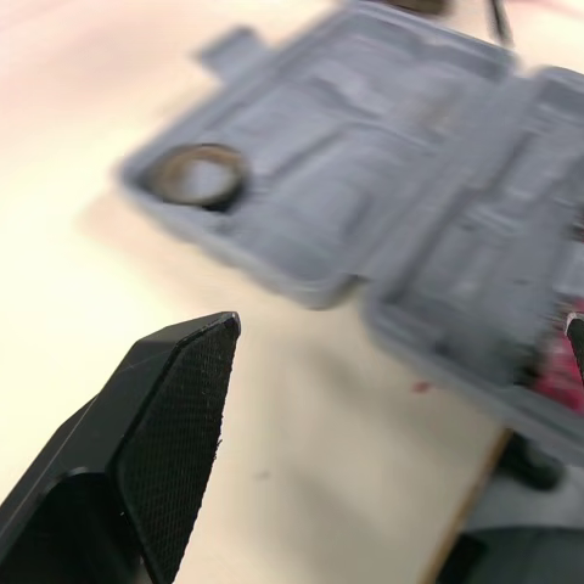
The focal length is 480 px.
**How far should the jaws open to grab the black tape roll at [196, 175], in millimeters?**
46 millimeters

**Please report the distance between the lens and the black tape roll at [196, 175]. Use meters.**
0.227 meters

